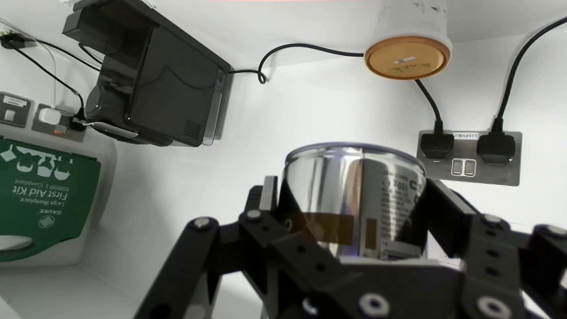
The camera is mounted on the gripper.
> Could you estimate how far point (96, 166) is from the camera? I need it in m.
Depth: 0.985 m.
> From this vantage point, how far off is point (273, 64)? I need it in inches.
About 29.9 in.
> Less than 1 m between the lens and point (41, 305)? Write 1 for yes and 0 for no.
1
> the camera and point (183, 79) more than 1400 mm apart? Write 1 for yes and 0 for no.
0
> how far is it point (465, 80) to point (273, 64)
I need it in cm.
Around 42.3 cm.
